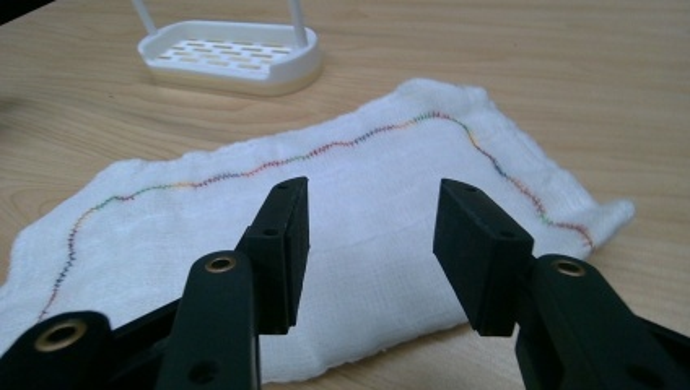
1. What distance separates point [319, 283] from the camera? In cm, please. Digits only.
15.7
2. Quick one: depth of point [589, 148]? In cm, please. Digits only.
19.1
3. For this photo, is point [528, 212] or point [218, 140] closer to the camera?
point [528, 212]
